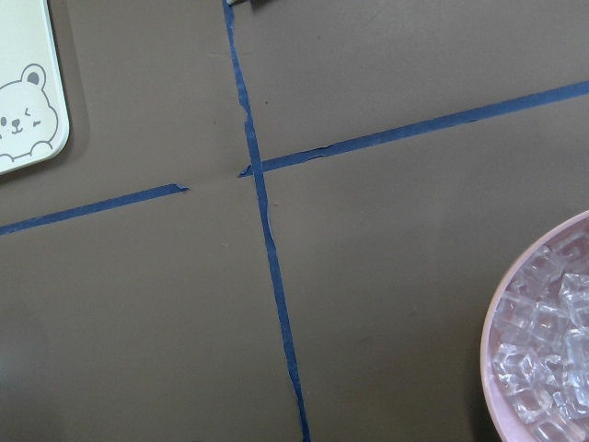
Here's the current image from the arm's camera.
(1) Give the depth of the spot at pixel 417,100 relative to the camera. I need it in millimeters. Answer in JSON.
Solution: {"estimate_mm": 361}
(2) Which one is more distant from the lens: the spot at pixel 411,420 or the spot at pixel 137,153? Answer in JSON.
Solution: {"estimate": "spot at pixel 137,153"}
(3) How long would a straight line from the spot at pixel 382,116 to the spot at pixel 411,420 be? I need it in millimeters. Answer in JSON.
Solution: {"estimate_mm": 263}
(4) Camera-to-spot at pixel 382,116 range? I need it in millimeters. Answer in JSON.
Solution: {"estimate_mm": 369}
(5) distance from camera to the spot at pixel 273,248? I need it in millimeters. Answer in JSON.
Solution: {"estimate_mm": 397}
